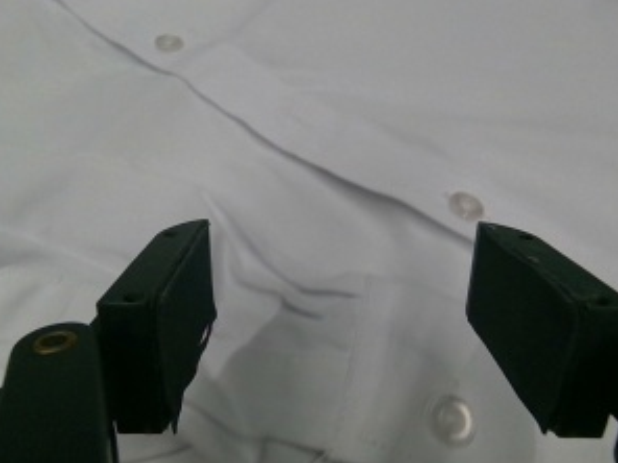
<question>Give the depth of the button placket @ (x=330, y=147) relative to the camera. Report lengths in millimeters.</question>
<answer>165</answer>
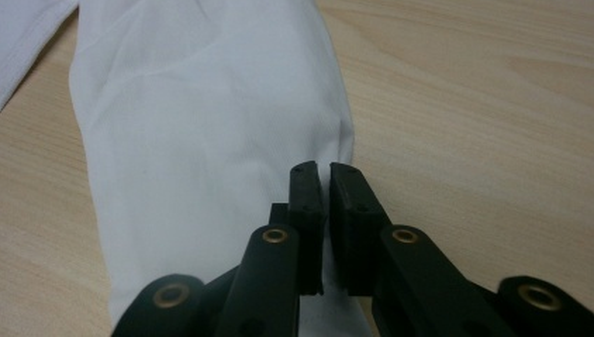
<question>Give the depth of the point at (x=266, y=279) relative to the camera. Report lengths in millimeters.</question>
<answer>58</answer>
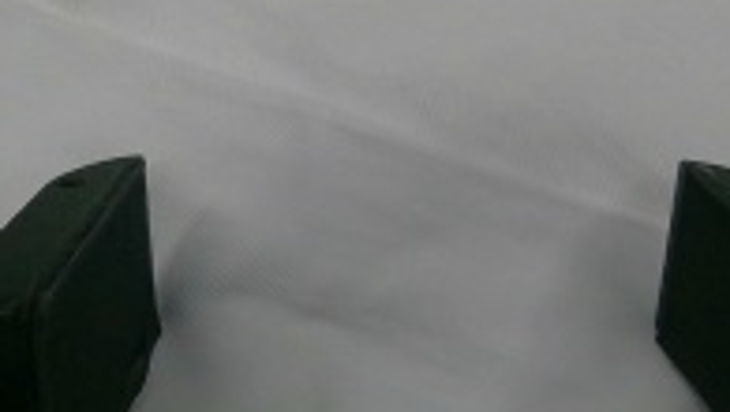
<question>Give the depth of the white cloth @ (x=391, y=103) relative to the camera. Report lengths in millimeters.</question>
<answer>120</answer>
